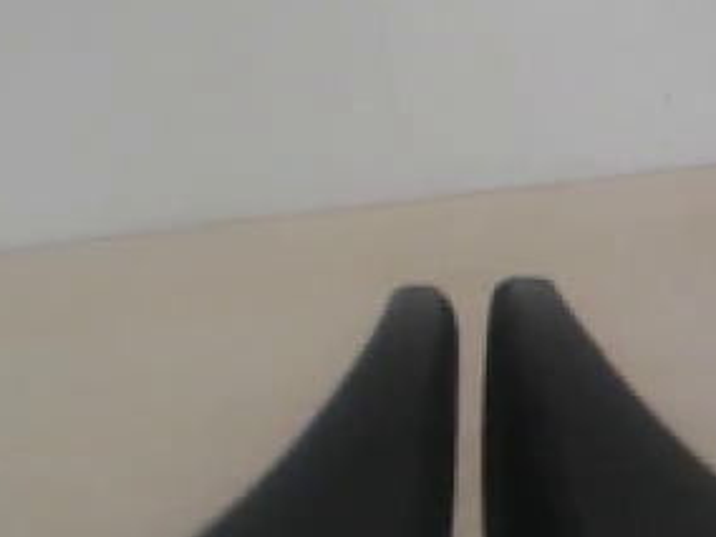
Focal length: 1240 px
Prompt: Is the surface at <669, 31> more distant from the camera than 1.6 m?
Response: No

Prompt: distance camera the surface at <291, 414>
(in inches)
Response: 21 in

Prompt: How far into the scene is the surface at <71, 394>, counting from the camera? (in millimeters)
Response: 592 mm

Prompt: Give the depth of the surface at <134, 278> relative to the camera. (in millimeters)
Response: 692 mm

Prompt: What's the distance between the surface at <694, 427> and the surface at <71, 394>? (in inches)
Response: 11 in

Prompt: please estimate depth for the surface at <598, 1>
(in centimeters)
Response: 65 cm

